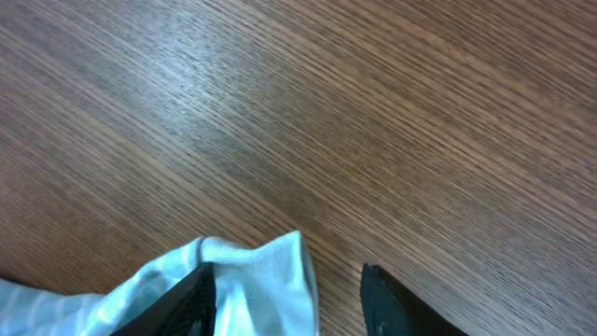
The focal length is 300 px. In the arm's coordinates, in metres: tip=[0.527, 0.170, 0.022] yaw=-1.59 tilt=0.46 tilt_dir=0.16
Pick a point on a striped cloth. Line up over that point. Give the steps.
Striped cloth: at (266, 289)
Going straight down, the gripper lands at: (301, 255)
Error right in the picture: about -0.014 m
Error up in the picture: about -0.014 m
Picture right, in the arm's axes = (cos(yaw), sin(yaw)) = (cos(-1.59), sin(-1.59)) = (-0.019, -1.000)
Picture up, in the arm's axes = (-sin(yaw), cos(yaw)) = (1.000, -0.019)
Move = error right * picture right + error up * picture up = -0.014 * (-0.019, -1.000) + (-0.014) * (1.000, -0.019) = (-0.014, 0.014) m
Target = tip + move = (0.527, 0.170) + (-0.014, 0.014) = (0.513, 0.184) m
Distance to move = sqrt((-0.014)^2 + 0.014^2) = 0.01980 m
Lined up before moving (within 0.02 m)? 0.01980 < 0.02, so yes
